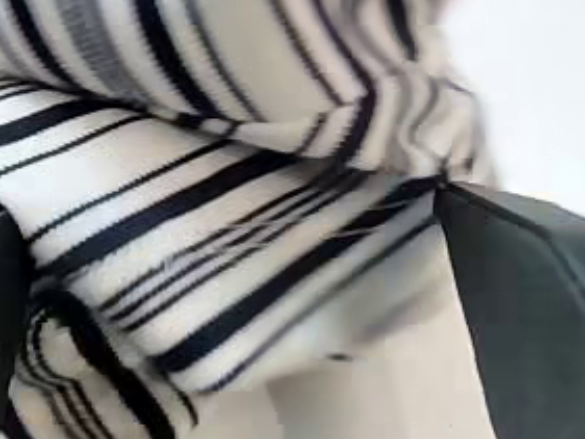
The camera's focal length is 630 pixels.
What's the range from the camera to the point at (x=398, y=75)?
That's 0.089m.
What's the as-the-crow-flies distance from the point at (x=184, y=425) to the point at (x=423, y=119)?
Around 0.061m.
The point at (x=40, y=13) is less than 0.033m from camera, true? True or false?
False
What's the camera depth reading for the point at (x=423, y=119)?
The depth is 0.096m.
